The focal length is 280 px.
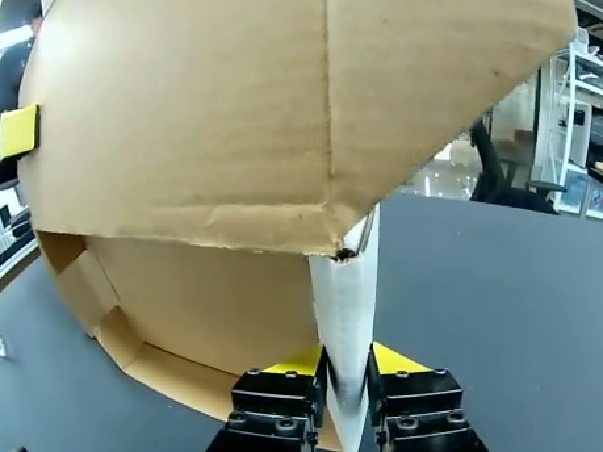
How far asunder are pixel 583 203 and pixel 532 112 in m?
1.772

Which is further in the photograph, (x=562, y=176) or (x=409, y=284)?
(x=562, y=176)

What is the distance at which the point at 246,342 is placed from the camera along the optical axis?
14.0 centimetres

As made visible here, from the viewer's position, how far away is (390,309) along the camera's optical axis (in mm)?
214

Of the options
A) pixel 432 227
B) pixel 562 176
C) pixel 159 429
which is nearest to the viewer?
pixel 159 429

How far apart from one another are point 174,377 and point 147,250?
0.340ft

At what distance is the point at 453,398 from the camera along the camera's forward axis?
6.1 cm

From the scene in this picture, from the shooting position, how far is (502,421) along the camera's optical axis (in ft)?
0.328

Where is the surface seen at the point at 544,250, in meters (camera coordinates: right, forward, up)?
(0.307, 0.251, -0.025)

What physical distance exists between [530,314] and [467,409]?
11.9 cm

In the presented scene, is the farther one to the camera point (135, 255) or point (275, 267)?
point (135, 255)

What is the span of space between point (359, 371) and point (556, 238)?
391 mm

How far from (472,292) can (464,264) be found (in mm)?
48

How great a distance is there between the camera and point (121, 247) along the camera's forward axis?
0.146 m

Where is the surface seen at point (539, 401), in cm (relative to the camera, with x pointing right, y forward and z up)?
(14.8, 10.0, -11.2)

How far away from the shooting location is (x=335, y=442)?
118 millimetres

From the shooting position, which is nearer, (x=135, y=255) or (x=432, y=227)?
(x=135, y=255)

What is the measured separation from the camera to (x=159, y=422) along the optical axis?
13.4 centimetres

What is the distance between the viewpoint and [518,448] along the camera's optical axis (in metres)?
0.079

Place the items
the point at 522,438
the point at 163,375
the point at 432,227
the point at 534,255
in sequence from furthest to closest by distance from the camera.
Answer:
the point at 432,227
the point at 534,255
the point at 163,375
the point at 522,438

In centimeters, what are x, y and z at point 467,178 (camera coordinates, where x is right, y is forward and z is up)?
(196.5, 287.9, 62.4)

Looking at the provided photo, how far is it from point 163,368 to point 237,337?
0.319 ft

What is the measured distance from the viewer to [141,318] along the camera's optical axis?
0.180 metres
